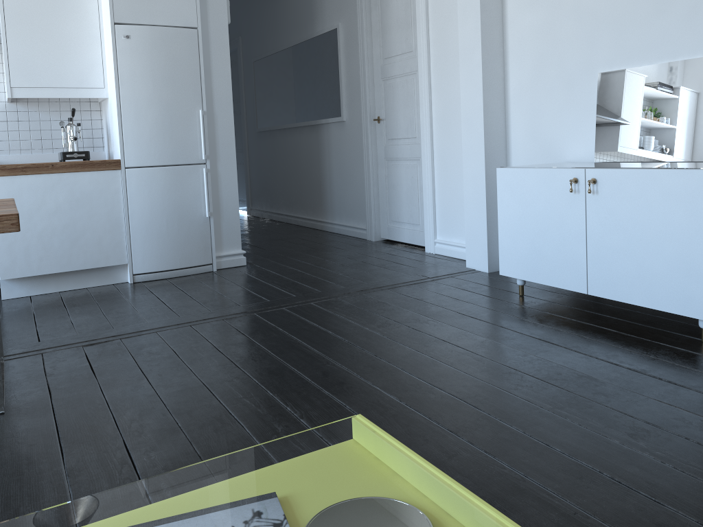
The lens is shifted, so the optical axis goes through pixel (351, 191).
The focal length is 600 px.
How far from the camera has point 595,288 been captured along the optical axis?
289 centimetres

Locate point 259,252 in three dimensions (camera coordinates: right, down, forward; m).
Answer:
(-0.81, 0.54, 5.34)

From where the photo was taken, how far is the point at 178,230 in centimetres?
439

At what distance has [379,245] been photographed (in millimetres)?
5418

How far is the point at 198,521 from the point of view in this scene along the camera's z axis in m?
8.16

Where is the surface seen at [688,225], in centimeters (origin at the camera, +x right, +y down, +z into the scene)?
(138, 14, 247)

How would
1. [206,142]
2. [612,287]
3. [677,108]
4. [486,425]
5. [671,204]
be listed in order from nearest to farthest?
[486,425], [671,204], [612,287], [677,108], [206,142]

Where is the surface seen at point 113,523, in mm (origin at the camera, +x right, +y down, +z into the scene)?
(-3021, 4216, 7678)

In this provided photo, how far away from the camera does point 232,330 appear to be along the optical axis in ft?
9.92

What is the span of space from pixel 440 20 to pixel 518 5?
2.65 feet

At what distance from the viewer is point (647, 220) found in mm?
2630

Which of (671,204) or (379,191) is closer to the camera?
(671,204)

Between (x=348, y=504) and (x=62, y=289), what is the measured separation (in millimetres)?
6223

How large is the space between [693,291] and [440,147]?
2.47 metres

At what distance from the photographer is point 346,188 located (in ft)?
19.9

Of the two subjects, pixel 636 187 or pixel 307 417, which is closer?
pixel 307 417

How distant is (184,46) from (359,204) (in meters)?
2.30

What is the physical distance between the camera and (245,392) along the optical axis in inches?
88.1

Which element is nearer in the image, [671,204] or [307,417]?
[307,417]

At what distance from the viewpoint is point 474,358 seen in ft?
8.11

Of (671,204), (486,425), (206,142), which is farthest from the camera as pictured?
(206,142)

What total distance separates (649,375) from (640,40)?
1.82m

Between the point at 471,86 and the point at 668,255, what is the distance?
187cm
